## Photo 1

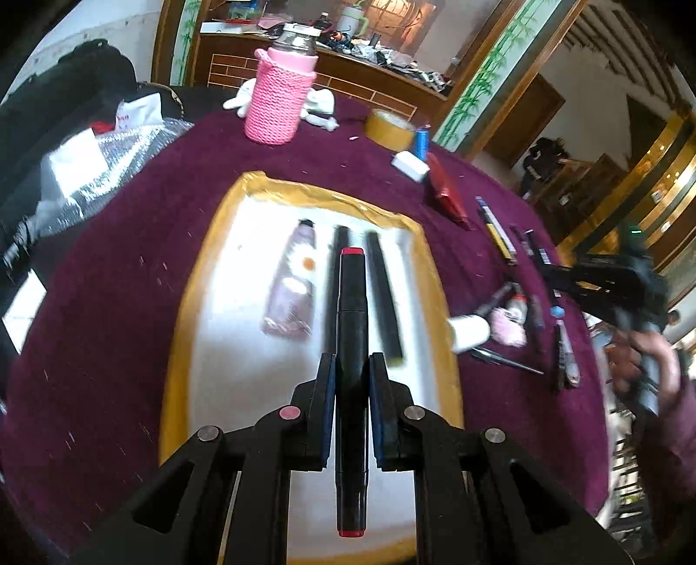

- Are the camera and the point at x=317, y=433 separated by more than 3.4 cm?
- yep
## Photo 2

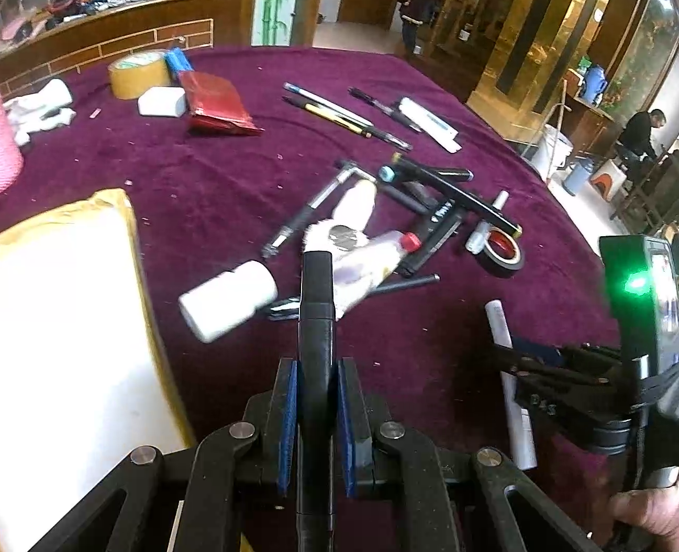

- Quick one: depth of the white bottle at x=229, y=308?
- 18.5 cm
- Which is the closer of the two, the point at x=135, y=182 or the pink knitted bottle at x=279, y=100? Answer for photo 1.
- the point at x=135, y=182
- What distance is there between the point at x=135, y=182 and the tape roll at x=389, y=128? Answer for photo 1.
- 43.1 cm
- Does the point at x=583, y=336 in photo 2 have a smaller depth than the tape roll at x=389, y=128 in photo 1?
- yep
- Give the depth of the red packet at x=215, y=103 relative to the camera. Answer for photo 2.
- 30.7 cm
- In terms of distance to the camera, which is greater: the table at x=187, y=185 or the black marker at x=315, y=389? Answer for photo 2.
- the table
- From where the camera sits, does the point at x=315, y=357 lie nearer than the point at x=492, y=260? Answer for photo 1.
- yep
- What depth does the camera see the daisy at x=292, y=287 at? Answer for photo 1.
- 20.7 cm
